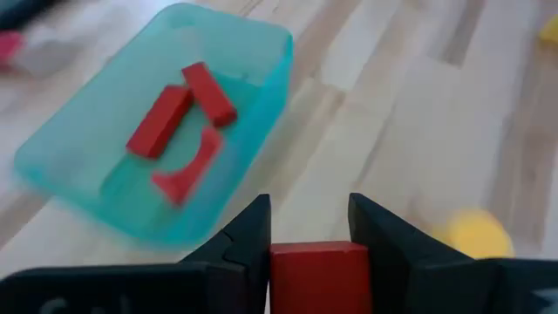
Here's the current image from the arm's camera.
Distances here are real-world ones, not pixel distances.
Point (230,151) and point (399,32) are 25 centimeters apart.
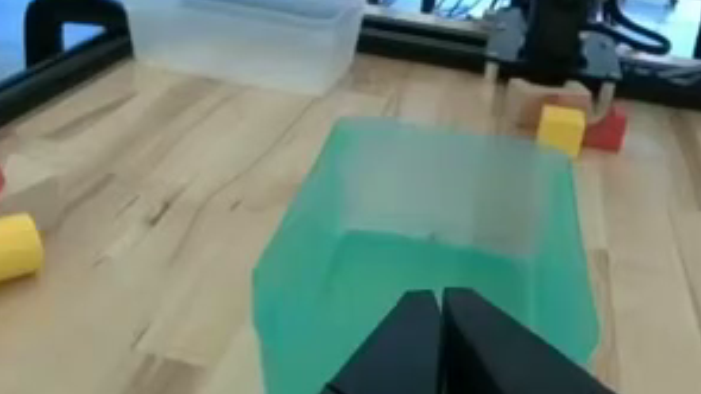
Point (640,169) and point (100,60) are 44 centimeters apart.
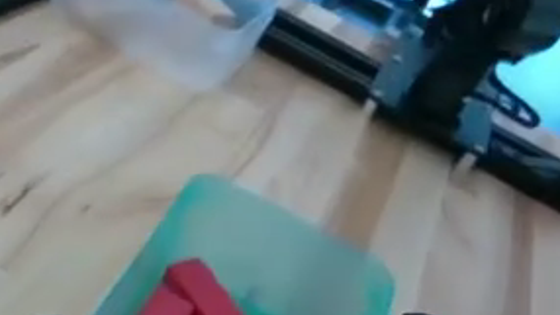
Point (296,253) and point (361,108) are 31 centimeters apart.
